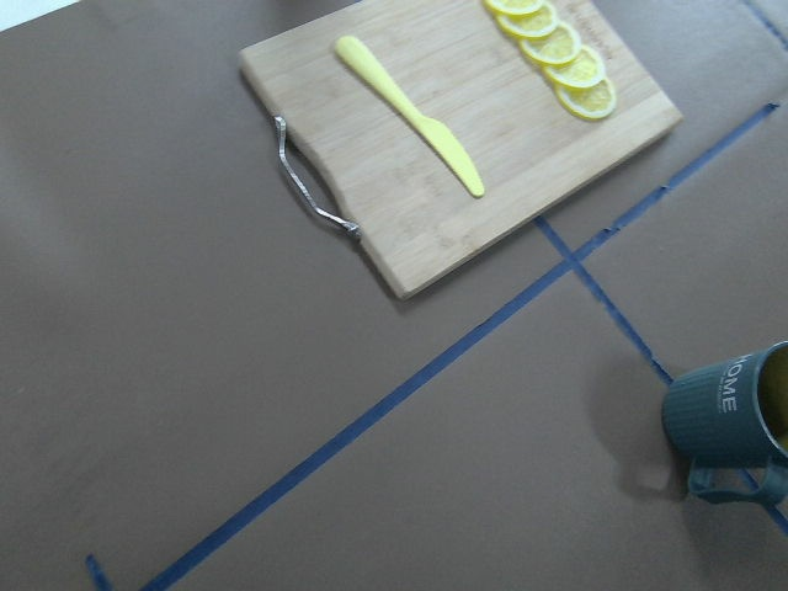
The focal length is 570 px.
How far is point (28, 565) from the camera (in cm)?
33.0
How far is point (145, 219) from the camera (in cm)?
41.1
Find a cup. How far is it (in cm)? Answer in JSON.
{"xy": [727, 409], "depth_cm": 38.4}
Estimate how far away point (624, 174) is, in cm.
51.9
